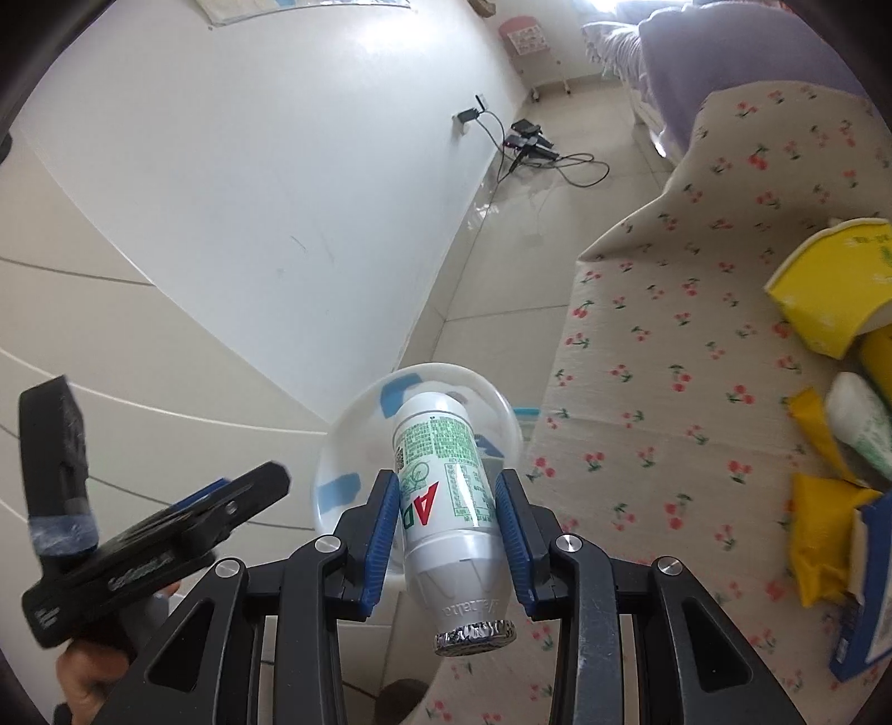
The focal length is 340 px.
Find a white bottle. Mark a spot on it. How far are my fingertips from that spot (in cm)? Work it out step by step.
Where the fingertips would meet: at (451, 487), depth ≈ 12.9 cm
White bottle: at (456, 565), depth ≈ 8.4 cm
Ahead = object depth - fingertip depth = 8.4 - 12.9 = -4.5 cm
Right of the fingertips ≈ 0.1 cm
Down from the fingertips ≈ 1.0 cm
Total distance = √(ahead² + right² + down²) = √((-4.5)² + 0.1² + 1.0²) = 4.6 cm
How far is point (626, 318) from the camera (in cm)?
20.8
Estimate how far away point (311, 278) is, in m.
0.52
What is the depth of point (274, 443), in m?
0.36
